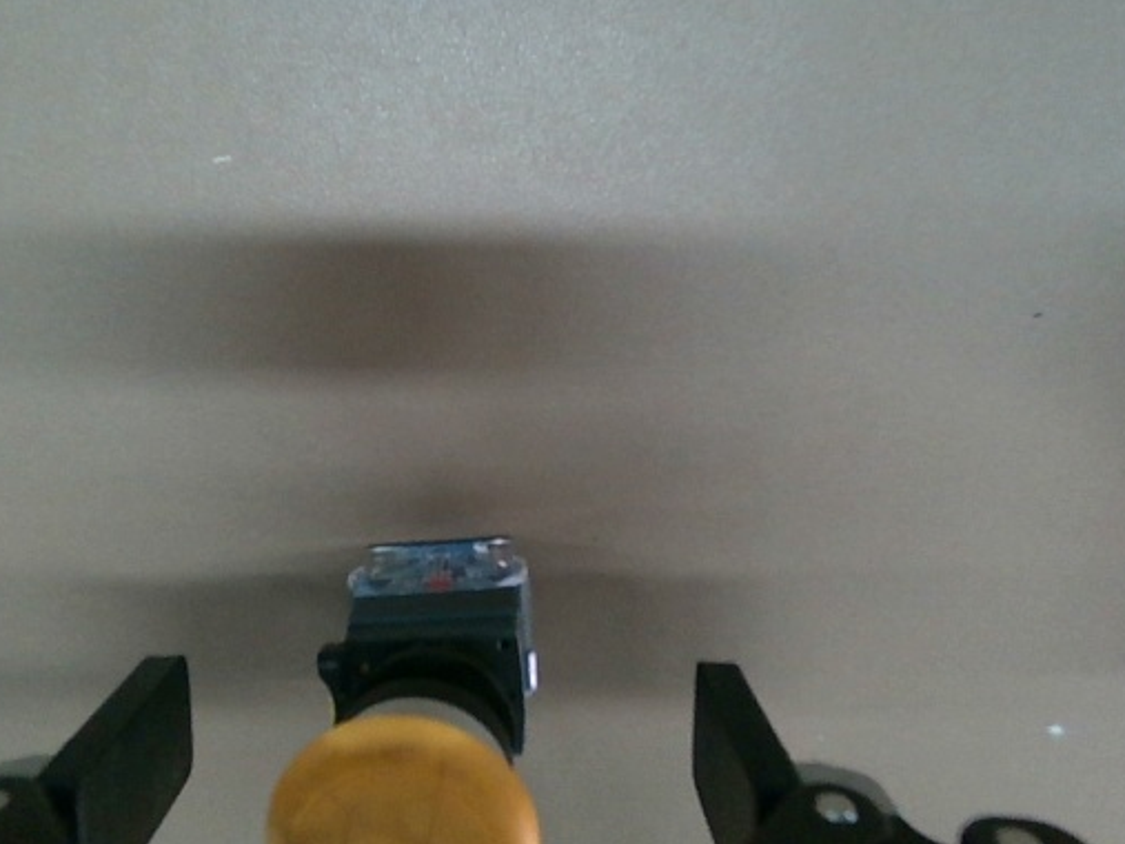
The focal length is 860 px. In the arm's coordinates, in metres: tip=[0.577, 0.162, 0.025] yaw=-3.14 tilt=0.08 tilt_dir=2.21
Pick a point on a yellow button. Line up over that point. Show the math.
Yellow button: pixel (396, 807)
Going straight down, the gripper lands at: (450, 685)
Offset right in the image: about -0.007 m
Offset up in the image: about 0.009 m (measured parallel to the ground, though from here the point appears below the landing spot)
Image right, in the arm's axes = (cos(yaw), sin(yaw)) = (cos(-3.14), sin(-3.14)) = (-1.000, -0.002)
Image up, in the arm's axes = (-sin(yaw), cos(yaw)) = (0.002, -1.000)
Move = offset right * image right + offset up * image up = -0.007 * (-1.000, -0.002) + 0.009 * (0.002, -1.000) = (0.007, -0.009) m
Target = tip + move = (0.577, 0.162) + (0.007, -0.009) = (0.584, 0.153) m
Length of the move = sqrt(0.007^2 + (-0.009)^2) = 0.011 m
Already lined up (within 0.02 m)? 0.011 < 0.02, so yes
